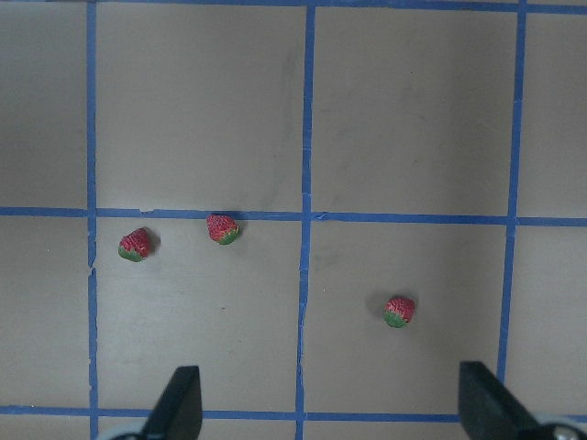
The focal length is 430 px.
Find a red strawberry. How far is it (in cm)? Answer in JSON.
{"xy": [223, 228], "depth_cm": 45.9}
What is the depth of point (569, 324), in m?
0.498
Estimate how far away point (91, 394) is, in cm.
49.8
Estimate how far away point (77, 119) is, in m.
0.474
